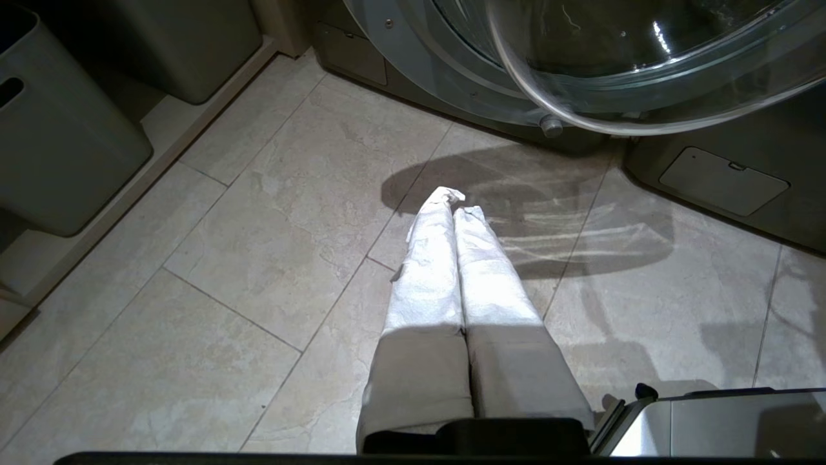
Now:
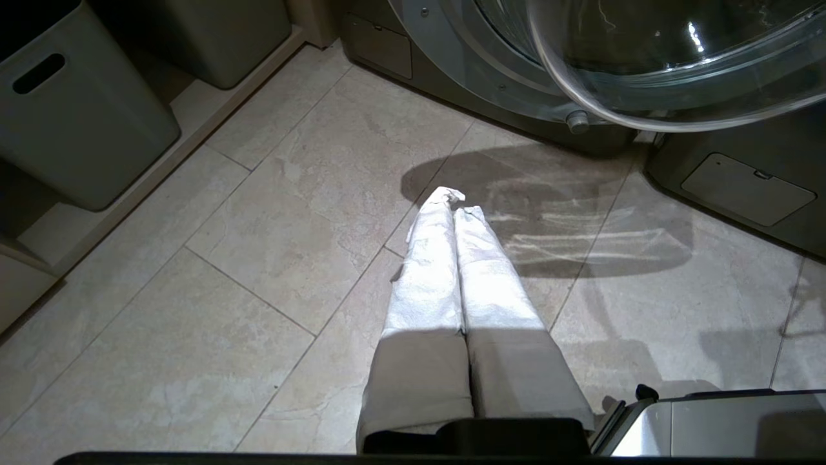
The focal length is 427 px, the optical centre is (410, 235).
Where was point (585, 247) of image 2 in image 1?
[568, 246]
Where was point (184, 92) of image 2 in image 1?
[155, 109]
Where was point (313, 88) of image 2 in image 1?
[288, 98]
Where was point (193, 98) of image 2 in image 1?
[164, 115]
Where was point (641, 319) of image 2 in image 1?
[627, 315]
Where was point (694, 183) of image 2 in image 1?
[672, 176]
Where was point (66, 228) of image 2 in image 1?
[37, 256]
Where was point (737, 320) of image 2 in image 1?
[720, 311]
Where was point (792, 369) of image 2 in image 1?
[775, 357]
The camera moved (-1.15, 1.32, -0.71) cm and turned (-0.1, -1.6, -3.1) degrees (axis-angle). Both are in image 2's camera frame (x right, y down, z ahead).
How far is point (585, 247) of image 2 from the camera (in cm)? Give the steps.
In image 1: (568, 246)
Lens distortion: small
Corrected for the turn = (568, 246) rotated by (0.1, 1.6, 3.1) degrees = (581, 254)
Shift in y = 254 - 247 = 7 px, too small to triangulate
Estimated depth ≈ 77.1 cm
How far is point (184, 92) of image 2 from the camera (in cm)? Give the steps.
In image 1: (155, 109)
Lens distortion: small
Corrected for the turn = (155, 109) rotated by (0.1, 1.6, 3.1) degrees = (178, 97)
Shift in x = 178 - 184 = -6 px, too small to triangulate
Estimated depth ≈ 94.7 cm
